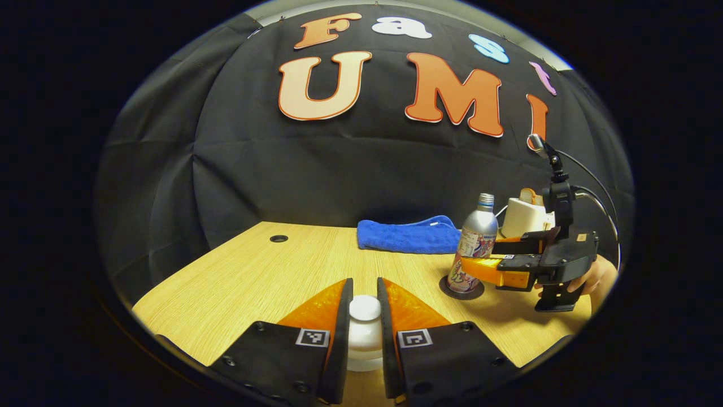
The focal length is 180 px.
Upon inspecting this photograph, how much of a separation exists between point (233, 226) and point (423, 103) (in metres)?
0.836

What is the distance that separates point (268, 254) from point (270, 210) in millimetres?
253

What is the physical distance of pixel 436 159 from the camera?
1.737 ft

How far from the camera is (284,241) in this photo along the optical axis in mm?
488

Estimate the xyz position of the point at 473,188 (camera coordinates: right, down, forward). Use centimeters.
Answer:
(38.7, -7.5, 54.0)

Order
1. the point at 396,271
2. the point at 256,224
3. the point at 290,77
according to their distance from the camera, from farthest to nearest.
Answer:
1. the point at 256,224
2. the point at 290,77
3. the point at 396,271

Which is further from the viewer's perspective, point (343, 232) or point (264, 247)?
point (343, 232)

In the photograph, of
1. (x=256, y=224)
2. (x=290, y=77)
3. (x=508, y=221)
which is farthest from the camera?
(x=256, y=224)

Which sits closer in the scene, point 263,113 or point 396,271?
point 396,271

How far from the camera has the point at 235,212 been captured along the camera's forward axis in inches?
22.36

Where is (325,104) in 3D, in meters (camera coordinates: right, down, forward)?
(-0.115, -0.366, 0.476)

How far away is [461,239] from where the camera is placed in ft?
0.862

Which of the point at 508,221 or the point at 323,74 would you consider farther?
the point at 508,221

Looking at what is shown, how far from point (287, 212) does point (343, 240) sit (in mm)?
242

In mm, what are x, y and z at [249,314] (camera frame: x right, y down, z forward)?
(-169, 182, 187)

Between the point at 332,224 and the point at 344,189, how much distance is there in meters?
0.150

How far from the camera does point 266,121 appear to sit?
1.568ft

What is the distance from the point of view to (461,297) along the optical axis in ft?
0.795

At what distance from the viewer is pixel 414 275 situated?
33.9 cm

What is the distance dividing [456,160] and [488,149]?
0.436ft

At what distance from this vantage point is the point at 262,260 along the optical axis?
0.361 m

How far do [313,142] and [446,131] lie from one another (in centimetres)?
42.6

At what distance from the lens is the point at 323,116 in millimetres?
491
